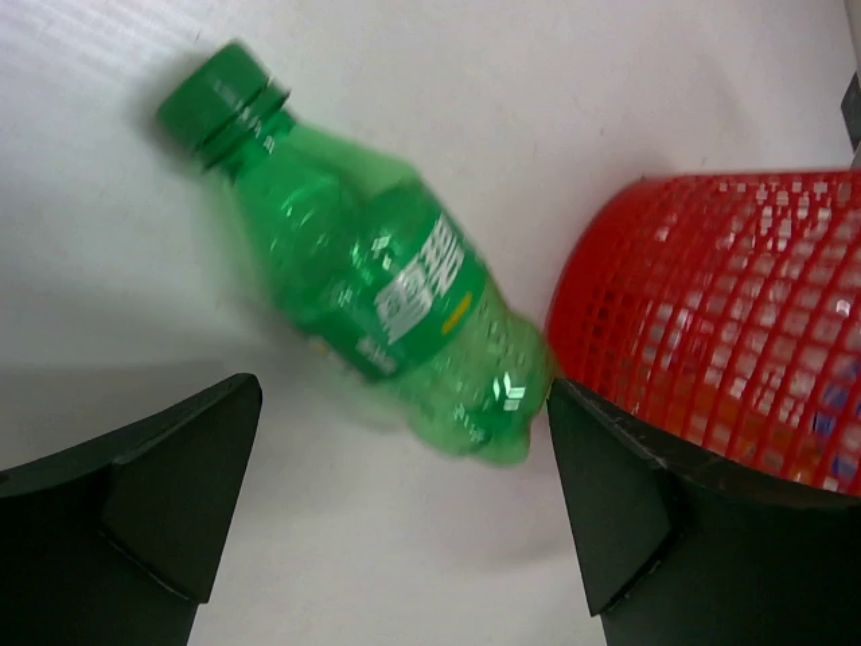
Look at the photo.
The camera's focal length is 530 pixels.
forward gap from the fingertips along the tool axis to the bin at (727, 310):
6.8 cm
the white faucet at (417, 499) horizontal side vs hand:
no white faucet in this image
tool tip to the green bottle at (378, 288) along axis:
1.8 cm
